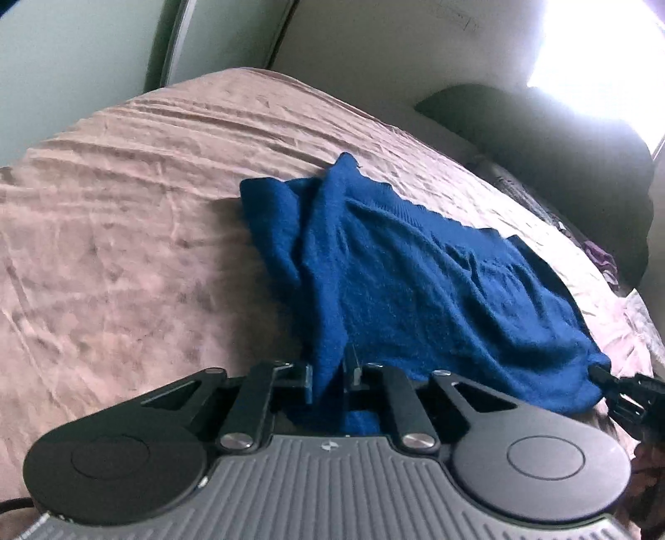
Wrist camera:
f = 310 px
Input: I'd like to know how much farther the point at (x=410, y=76) is than the point at (x=99, y=289) from where the camera is. (in centimeters) Round it. Digits only.
Output: 107
Input: How far is the point at (x=316, y=84) from me, looking through this camera? (in centimeters) Round it. Digits only.
Output: 131
Input: What distance separates the point at (x=163, y=180) from the camera? (in centimeters) Round it. Digits only.
Output: 21
Input: depth from camera for the point at (x=437, y=228)
(in centimeters) Round it. Digits only.
Output: 32
